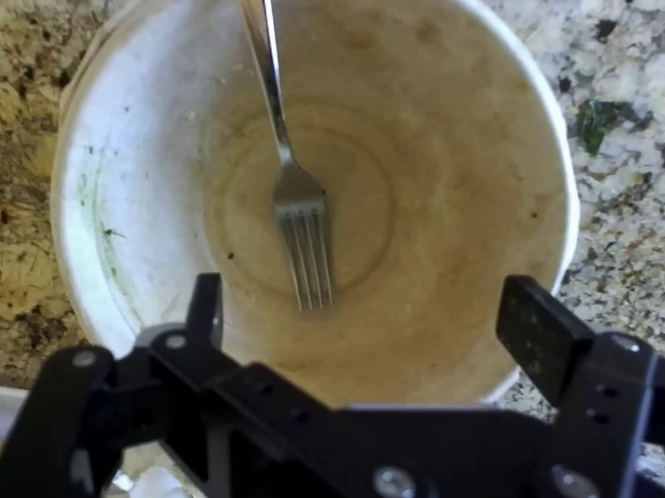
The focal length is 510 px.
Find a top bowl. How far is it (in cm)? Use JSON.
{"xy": [424, 117], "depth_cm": 23.4}
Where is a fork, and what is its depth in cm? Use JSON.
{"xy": [300, 194], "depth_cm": 24.3}
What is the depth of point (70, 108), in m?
0.213
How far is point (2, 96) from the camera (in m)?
0.281
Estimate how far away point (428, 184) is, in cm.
24.5
